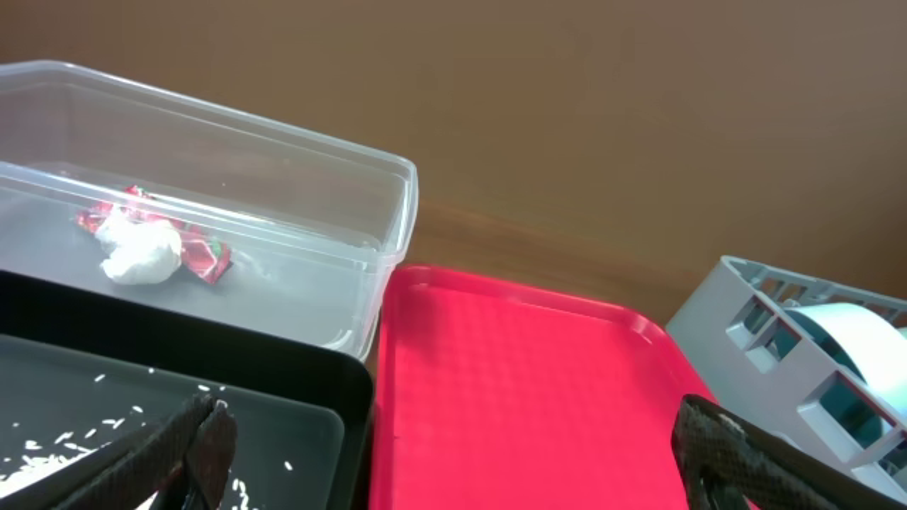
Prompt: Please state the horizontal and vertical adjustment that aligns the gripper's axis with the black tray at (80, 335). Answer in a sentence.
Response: It's 22.1 cm to the left and 8.8 cm down.

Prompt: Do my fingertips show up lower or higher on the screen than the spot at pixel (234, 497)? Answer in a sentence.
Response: The fingertips are higher in the photo.

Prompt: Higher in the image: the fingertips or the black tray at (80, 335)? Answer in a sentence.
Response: In the image, the black tray at (80, 335) appears higher than the fingertips.

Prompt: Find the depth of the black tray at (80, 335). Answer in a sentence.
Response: Its depth is about 26.9 cm.

